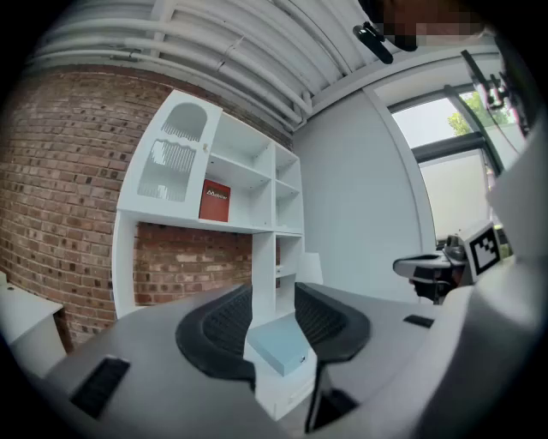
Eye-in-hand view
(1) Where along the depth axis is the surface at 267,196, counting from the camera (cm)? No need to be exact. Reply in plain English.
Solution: In this image, the depth of the surface at 267,196 is roughly 80cm.
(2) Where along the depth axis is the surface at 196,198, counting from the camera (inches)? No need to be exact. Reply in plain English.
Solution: The surface at 196,198 has a depth from the camera of 18in.
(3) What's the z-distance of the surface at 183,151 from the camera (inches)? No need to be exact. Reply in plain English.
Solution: The distance from the camera to the surface at 183,151 is 18in.
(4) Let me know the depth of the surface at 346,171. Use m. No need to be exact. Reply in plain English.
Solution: The distance from the camera to the surface at 346,171 is 1.06m.
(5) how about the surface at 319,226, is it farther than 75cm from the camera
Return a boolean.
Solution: true
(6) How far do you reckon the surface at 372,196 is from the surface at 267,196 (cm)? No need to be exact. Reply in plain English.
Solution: The segment joining the surface at 372,196 and the surface at 267,196 has a length of 82cm.
